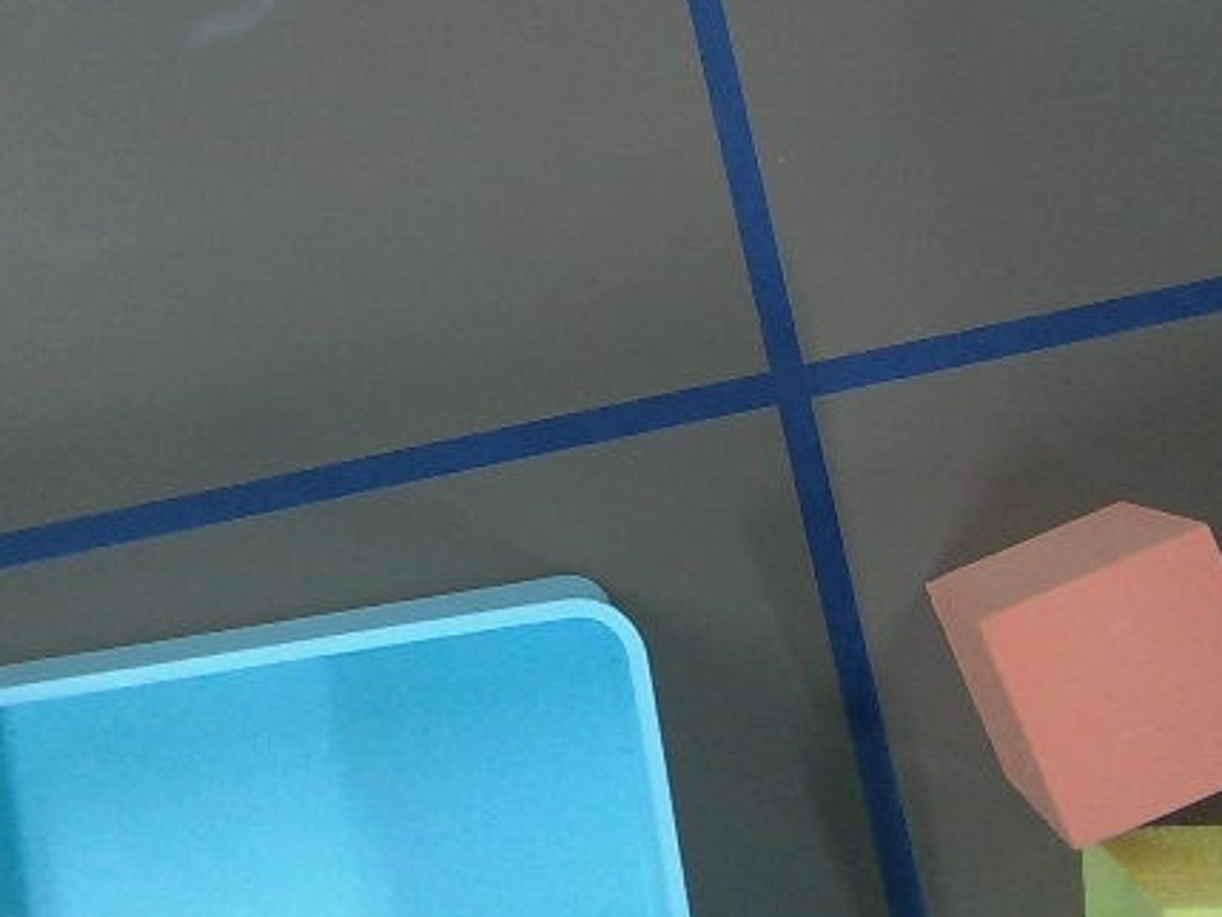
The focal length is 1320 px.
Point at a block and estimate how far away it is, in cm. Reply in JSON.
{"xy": [1129, 701], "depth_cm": 32.9}
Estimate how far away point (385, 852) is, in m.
0.388
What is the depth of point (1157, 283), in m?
0.392
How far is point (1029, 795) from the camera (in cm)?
35.2
